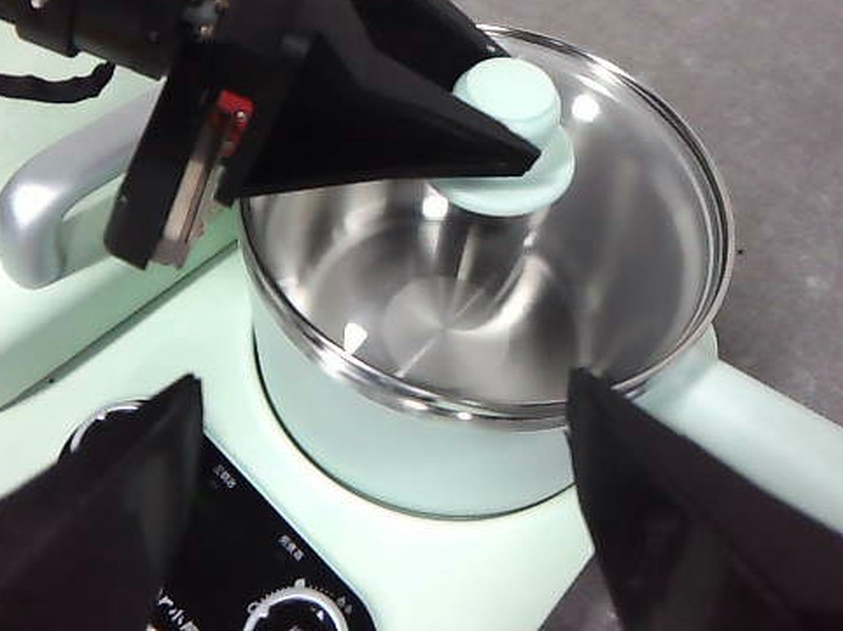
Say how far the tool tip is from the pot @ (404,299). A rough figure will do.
About 19 centimeters from the pot @ (404,299).

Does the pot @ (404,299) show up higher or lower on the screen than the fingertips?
In the picture, the pot @ (404,299) appears higher than the fingertips.

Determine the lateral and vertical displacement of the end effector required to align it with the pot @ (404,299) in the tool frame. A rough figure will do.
It's 1 centimeter to the right and 7 centimeters down in the gripper's frame.

